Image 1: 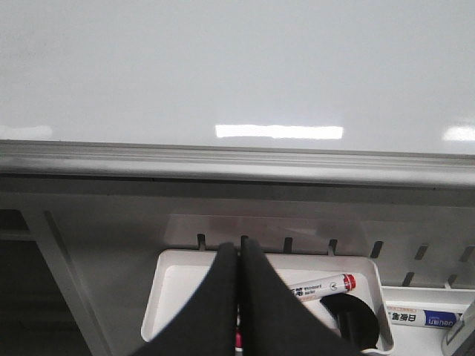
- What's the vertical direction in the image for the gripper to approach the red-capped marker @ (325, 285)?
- Down
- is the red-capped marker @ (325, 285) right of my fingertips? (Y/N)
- Y
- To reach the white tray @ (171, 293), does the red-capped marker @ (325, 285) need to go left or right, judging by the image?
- Left
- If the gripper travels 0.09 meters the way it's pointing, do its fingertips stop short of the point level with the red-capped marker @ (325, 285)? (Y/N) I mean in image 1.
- Y
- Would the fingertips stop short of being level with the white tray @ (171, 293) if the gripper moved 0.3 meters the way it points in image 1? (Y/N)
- N
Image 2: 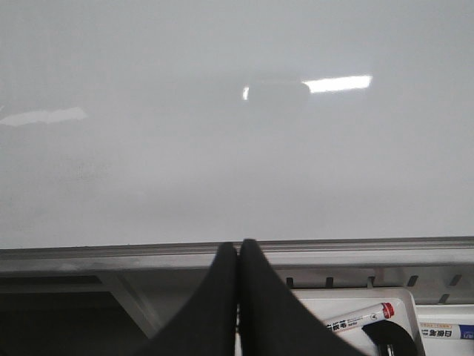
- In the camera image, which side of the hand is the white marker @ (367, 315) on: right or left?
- Right
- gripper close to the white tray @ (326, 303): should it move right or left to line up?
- Right
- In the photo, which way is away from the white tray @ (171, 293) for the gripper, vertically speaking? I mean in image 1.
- Up
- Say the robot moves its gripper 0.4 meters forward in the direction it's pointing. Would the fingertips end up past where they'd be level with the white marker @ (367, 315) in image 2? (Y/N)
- Y
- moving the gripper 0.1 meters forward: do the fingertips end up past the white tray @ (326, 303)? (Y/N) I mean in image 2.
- N
